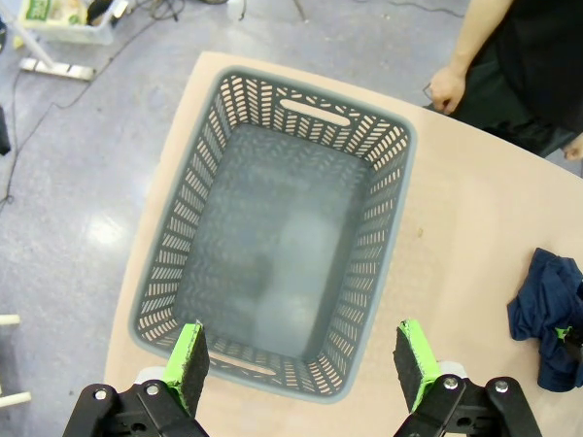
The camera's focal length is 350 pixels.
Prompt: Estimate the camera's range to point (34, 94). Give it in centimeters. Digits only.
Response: 134.2

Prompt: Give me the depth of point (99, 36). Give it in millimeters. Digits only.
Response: 1327

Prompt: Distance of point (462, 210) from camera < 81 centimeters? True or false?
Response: True.

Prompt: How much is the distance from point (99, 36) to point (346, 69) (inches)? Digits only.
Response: 46.0

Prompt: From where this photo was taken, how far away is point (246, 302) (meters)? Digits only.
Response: 0.437

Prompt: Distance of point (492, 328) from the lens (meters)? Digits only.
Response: 0.454

